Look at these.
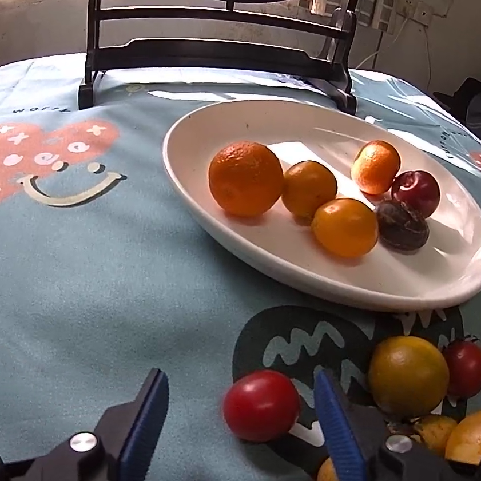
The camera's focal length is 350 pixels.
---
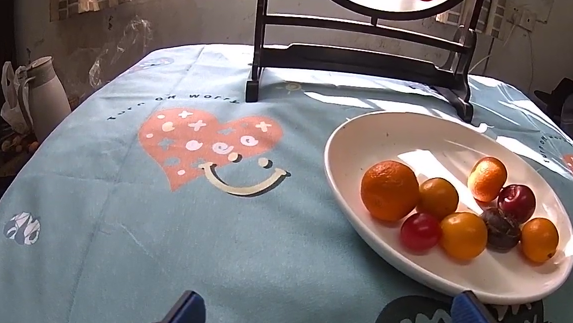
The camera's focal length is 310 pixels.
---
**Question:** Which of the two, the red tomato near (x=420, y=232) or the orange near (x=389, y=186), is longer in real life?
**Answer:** the orange

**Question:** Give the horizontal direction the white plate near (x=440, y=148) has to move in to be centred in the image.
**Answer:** left

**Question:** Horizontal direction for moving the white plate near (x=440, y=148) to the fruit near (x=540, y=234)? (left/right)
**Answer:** right

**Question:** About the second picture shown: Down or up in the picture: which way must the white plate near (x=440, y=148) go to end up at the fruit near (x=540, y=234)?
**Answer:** down

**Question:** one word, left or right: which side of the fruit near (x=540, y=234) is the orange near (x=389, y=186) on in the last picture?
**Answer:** left

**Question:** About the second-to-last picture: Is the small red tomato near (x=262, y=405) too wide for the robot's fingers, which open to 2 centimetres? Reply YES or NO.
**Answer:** YES

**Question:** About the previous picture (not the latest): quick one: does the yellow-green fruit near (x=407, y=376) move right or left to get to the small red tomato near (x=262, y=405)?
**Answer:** left

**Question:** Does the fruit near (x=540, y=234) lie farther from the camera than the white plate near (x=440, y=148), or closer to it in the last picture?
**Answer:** closer

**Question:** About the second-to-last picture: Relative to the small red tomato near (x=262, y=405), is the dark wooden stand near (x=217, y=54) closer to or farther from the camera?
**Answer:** farther

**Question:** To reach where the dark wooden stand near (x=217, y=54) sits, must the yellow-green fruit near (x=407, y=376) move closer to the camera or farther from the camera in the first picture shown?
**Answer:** farther

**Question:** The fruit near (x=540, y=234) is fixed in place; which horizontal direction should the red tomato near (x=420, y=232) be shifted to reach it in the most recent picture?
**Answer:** right

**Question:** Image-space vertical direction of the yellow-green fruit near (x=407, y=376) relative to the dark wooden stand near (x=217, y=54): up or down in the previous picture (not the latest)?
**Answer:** down

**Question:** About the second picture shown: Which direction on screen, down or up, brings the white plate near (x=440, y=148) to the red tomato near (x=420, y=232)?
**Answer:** down

